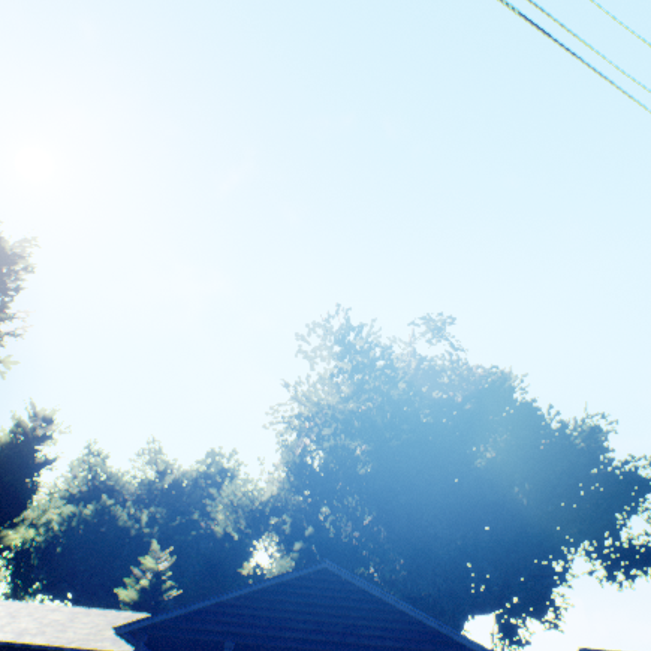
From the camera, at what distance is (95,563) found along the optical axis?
54000mm

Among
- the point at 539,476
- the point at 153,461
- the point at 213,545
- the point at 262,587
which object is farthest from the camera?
the point at 153,461

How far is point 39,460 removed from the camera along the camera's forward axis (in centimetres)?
4532

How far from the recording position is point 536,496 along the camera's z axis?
37775mm

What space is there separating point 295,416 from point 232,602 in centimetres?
1567

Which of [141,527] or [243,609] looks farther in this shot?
[141,527]

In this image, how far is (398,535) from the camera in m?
31.8

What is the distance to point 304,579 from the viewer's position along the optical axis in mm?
15194

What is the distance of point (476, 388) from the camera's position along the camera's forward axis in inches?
1389

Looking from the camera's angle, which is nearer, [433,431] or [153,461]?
[433,431]

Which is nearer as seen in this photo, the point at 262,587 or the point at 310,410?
the point at 262,587

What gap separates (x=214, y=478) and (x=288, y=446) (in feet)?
167

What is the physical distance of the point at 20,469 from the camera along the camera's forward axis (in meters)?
44.1

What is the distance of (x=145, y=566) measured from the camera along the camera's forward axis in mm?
43728

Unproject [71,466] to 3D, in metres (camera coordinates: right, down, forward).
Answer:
(-32.84, 18.48, 65.39)

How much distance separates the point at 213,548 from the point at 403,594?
1304 inches

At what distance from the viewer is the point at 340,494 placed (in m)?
30.1

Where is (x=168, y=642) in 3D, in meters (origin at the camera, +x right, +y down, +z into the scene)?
(-4.69, 9.67, 15.13)

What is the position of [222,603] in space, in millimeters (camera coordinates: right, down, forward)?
(-3004, 8349, 14743)

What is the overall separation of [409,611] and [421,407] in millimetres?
22760

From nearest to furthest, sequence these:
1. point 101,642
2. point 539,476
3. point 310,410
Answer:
point 101,642
point 310,410
point 539,476

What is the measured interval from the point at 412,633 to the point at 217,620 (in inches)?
226

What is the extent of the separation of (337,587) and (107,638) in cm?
966
